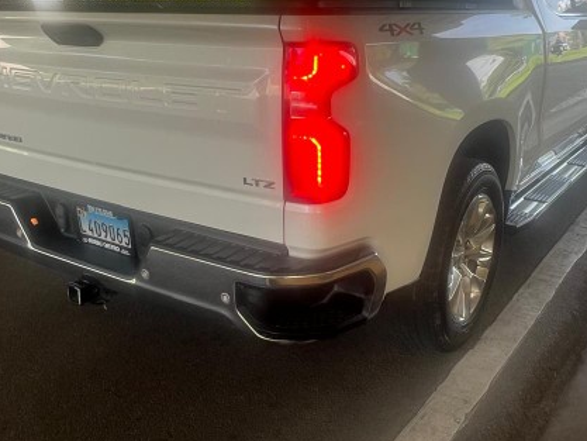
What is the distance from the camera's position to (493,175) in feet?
10.3

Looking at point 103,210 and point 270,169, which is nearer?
point 270,169

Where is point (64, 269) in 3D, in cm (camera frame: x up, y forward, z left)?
(-21, 293, 98)

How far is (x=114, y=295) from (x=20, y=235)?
1.61ft

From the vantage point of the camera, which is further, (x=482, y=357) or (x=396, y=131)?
(x=482, y=357)

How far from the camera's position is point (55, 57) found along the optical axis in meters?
2.72

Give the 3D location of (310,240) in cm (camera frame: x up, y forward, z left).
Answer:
(-6, 223, -6)

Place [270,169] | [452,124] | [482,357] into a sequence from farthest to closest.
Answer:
[482,357]
[452,124]
[270,169]

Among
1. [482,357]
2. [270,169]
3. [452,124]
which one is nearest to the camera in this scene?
[270,169]

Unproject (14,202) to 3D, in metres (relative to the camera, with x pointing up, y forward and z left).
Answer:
(0.08, 2.98, 1.22)

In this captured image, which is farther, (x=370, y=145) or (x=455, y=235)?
(x=455, y=235)

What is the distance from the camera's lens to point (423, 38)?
2436 mm

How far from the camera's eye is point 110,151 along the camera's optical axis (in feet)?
8.78

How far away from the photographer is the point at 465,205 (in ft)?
9.55

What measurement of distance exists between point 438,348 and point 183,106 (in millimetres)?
1627

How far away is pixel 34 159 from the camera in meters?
3.01

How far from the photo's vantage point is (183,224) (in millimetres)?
2522

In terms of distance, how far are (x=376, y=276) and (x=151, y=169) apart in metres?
0.94

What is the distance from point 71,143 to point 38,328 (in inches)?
47.4

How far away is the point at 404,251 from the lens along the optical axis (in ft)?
8.45

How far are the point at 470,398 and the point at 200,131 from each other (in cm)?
156

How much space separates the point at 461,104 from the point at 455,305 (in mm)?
990

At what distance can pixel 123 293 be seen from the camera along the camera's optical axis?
109 inches
